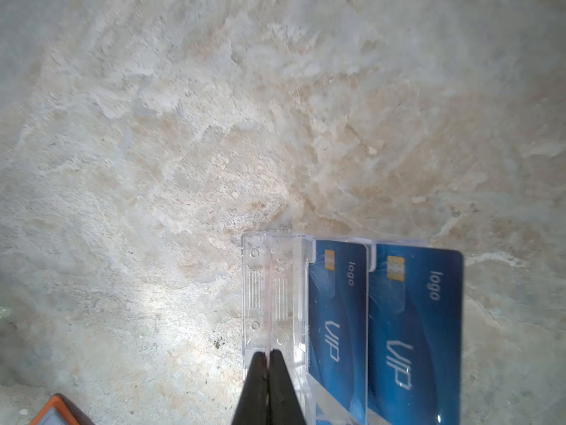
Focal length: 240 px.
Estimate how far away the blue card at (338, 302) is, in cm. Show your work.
True size ~ 8.7 cm
Endpoints: (338, 241), (338, 401)
Size in the image = 401 - 241 = 160 px
Depth = focal length * true size / size in the image = 240 * 8.7 / 160 = 13.1 cm
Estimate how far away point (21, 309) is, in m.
0.241
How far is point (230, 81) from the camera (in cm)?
21.3
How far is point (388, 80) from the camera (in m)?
0.200
